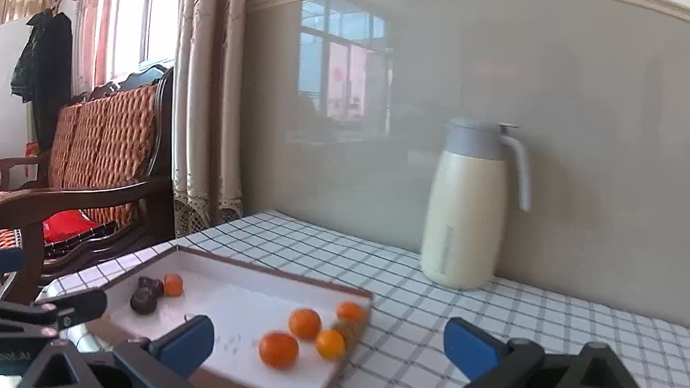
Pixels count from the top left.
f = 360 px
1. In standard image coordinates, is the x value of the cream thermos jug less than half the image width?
No
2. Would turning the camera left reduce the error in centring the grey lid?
No
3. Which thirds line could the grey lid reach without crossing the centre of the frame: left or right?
Right
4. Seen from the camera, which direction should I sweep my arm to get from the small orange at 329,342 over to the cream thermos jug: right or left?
Right
